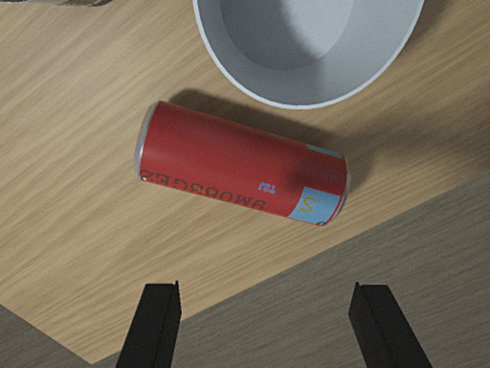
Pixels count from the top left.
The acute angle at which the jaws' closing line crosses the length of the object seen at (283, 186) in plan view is 16°.
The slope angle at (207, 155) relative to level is 25°.
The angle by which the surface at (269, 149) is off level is 56°.
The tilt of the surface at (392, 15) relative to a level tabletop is 88°.
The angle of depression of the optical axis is 62°.
